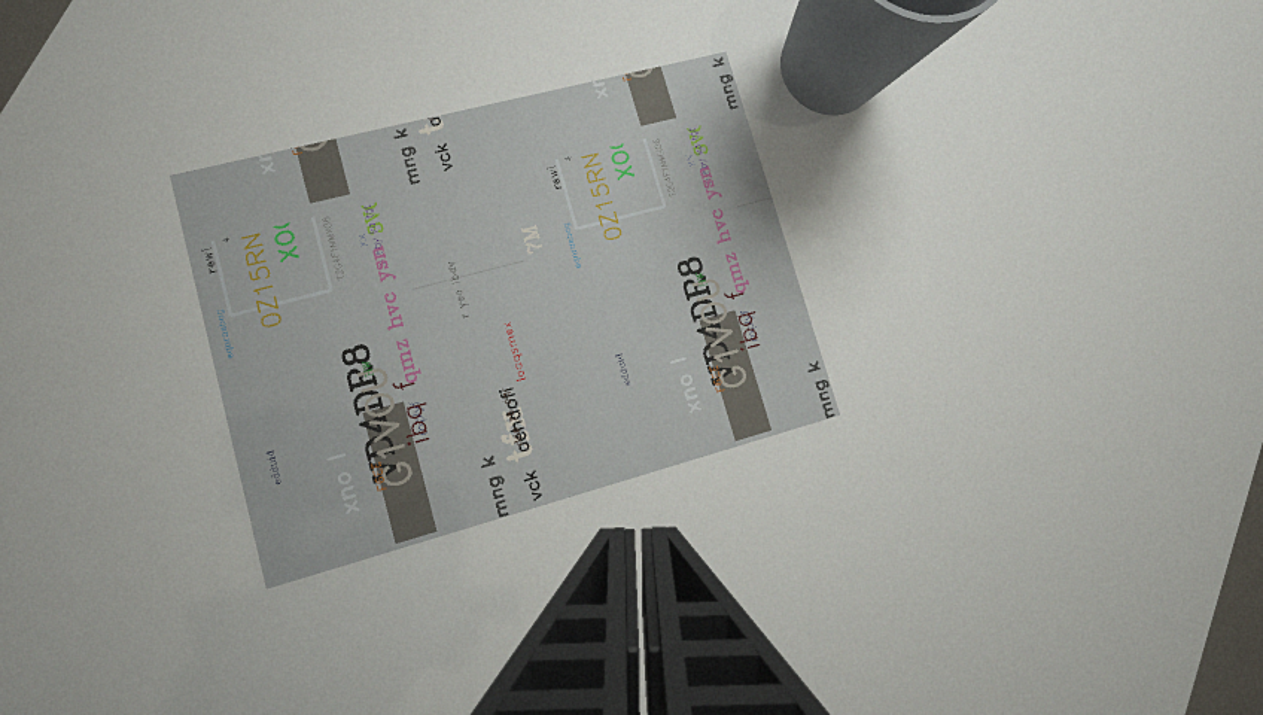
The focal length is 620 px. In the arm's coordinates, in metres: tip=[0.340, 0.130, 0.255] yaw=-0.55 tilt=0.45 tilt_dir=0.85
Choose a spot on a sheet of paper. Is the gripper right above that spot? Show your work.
Sheet of paper: pixel (495, 310)
Going straight down, the gripper lands at: (596, 473)
Error right in the image ≈ -0.050 m
Error up in the image ≈ 0.084 m
Image right, in the arm's axes = (cos(yaw), sin(yaw)) = (cos(-0.55), sin(-0.55)) = (0.853, -0.523)
Image up, in the arm's axes = (-sin(yaw), cos(yaw)) = (0.523, 0.853)
Move = error right × image right + error up × image up = -0.050 × (0.853, -0.523) + 0.084 × (0.523, 0.853) = (0.001, 0.098) m
Target = tip + move = (0.340, 0.130) + (0.001, 0.098) = (0.341, 0.228) m
Length of the move = √(0.001² + 0.098²) = 0.098 m
Lined up (within 0.02 m)? 0.098 ≥ 0.02, so no
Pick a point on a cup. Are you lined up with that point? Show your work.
Cup: pixel (864, 46)
Going straight down, the gripper lands at: (596, 473)
Error right in the image ≈ 0.120 m
Error up in the image ≈ 0.189 m
Image right, in the arm's axes = (cos(yaw), sin(yaw)) = (cos(-0.55), sin(-0.55)) = (0.853, -0.523)
Image up, in the arm's axes = (-sin(yaw), cos(yaw)) = (0.523, 0.853)
Move = error right × image right + error up × image up = 0.120 × (0.853, -0.523) + 0.189 × (0.523, 0.853) = (0.201, 0.098) m
Target = tip + move = (0.340, 0.130) + (0.201, 0.098) = (0.541, 0.228) m
Length of the move = √(0.201² + 0.098²) = 0.224 m
Lined up (within 0.02 m)? 0.224 ≥ 0.02, so no
